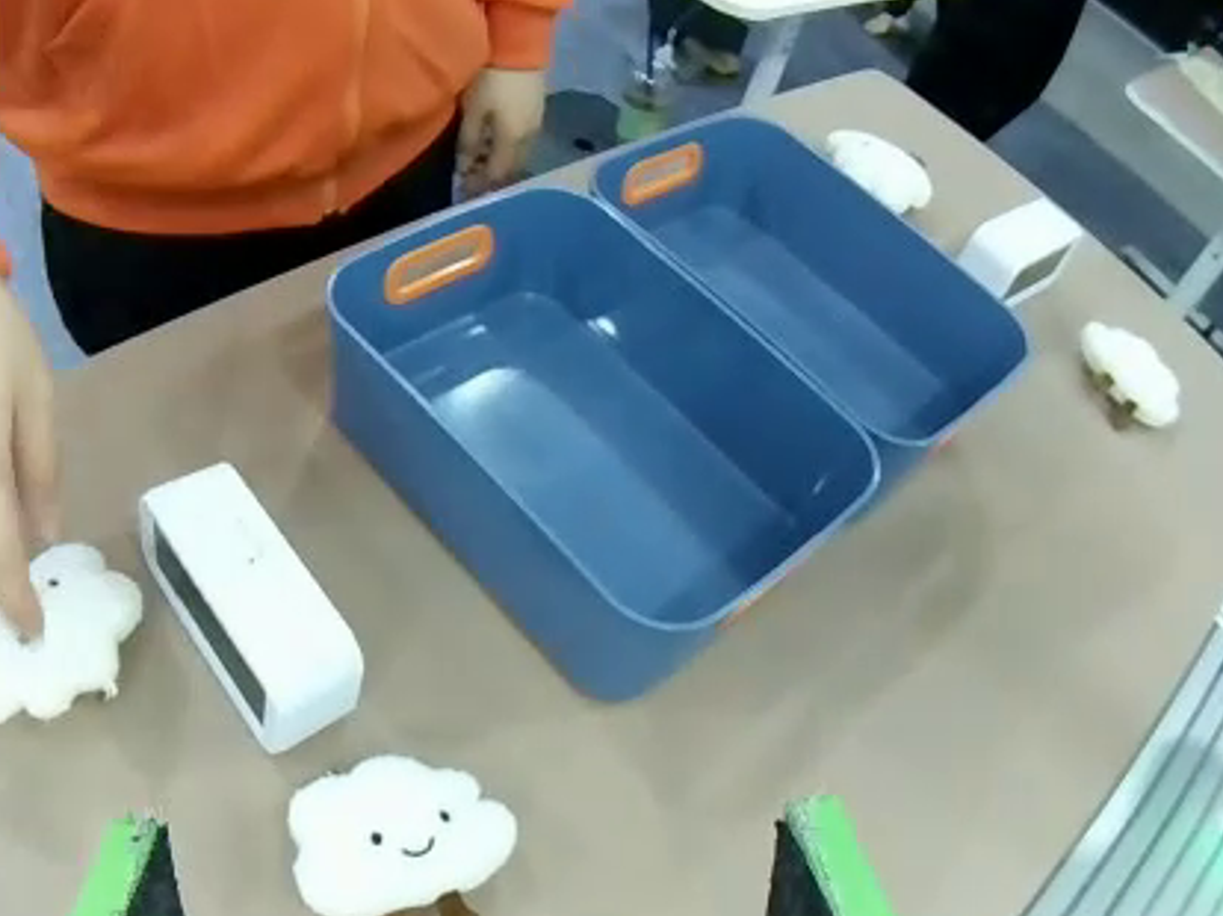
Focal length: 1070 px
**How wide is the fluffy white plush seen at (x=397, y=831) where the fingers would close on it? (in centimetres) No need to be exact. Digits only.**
7

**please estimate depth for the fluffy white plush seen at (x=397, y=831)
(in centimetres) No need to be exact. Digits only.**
45

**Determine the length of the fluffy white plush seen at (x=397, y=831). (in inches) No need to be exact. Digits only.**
4

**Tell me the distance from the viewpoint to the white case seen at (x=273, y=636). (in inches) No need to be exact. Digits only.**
18

